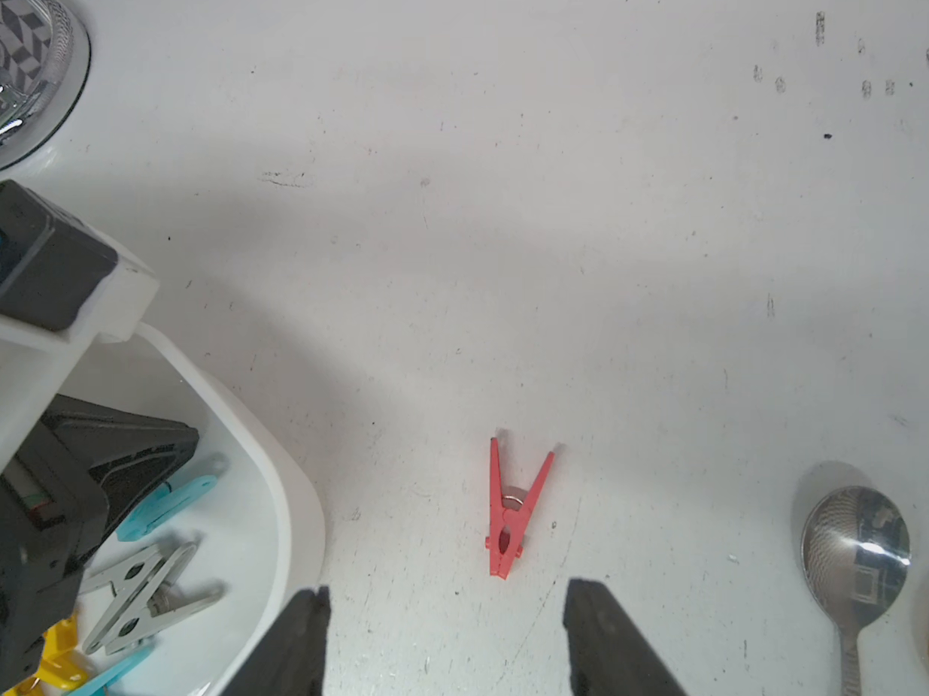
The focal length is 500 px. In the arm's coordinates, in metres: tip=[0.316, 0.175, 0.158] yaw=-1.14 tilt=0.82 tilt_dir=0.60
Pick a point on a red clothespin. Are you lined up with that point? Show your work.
Red clothespin: at (505, 518)
Going straight down, the gripper lands at: (469, 546)
Error right in the picture ≈ 0.016 m
Error up in the picture ≈ 0.011 m
Picture right, in the arm's axes = (cos(yaw), sin(yaw)) = (cos(-1.14), sin(-1.14)) = (0.418, -0.909)
Picture up, in the arm's axes = (-sin(yaw), cos(yaw)) = (0.909, 0.418)
Move = error right × picture right + error up × picture up = 0.016 × (0.418, -0.909) + 0.011 × (0.909, 0.418) = (0.017, -0.010) m
Goal = tip + move = (0.316, 0.175) + (0.017, -0.010) = (0.333, 0.165) m
Length of the move = √(0.017² + (-0.010)²) = 0.01972 m
Lined up (within 0.02 m)? 0.01972 < 0.02, so yes
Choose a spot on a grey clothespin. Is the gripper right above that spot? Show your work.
Grey clothespin: at (139, 612)
Going straight down, the gripper lands at: (469, 546)
Error right in the picture ≈ -0.160 m
Error up in the picture ≈ -0.032 m
Picture right, in the arm's axes = (cos(yaw), sin(yaw)) = (cos(-1.14), sin(-1.14)) = (0.418, -0.909)
Picture up, in the arm's axes = (-sin(yaw), cos(yaw)) = (0.909, 0.418)
Move = error right × picture right + error up × picture up = -0.160 × (0.418, -0.909) + (-0.032) × (0.909, 0.418) = (-0.096, 0.132) m
Goal = tip + move = (0.316, 0.175) + (-0.096, 0.132) = (0.220, 0.307) m
Length of the move = √((-0.096)² + 0.132²) = 0.163 m
Lined up (within 0.02 m)? 0.163 ≥ 0.02, so no
